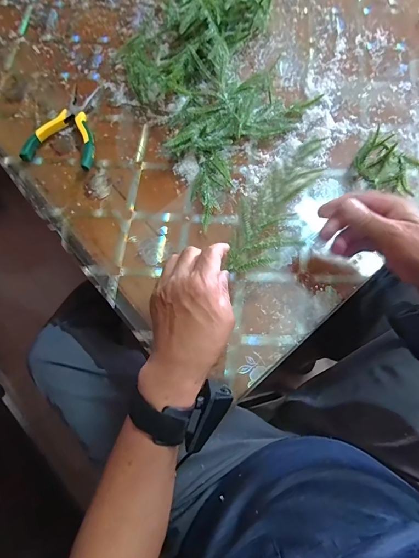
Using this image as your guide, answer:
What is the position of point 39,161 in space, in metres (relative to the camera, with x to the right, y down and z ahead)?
(-0.249, -0.172, 0.485)

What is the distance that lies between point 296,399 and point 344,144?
0.425 m

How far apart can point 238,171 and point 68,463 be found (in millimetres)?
867

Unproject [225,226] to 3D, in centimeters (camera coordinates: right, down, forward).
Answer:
(2.2, -7.2, 45.5)

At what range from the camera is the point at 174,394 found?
0.298 metres

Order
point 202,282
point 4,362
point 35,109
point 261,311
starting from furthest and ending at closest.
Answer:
point 4,362 > point 35,109 > point 261,311 > point 202,282

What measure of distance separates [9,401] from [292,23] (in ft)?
3.458

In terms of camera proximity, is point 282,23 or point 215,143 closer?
point 215,143

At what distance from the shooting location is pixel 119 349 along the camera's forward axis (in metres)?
0.583

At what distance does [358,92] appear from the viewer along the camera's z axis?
52.2cm

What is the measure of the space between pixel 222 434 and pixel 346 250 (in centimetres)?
31.5

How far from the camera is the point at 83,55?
0.547 metres

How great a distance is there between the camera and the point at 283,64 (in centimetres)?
53.8

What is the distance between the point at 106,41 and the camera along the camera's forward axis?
556mm

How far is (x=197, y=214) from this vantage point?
1.516 ft

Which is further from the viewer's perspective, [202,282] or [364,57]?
[364,57]

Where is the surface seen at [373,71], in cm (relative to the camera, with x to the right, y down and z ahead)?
(26.5, -33.5, 53.5)

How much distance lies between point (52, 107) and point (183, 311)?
426 millimetres

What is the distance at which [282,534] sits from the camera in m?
0.298

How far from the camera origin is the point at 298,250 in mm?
448

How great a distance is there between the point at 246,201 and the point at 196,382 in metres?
0.268

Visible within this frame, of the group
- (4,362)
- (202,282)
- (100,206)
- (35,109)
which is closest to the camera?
(202,282)

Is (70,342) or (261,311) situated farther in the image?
(70,342)
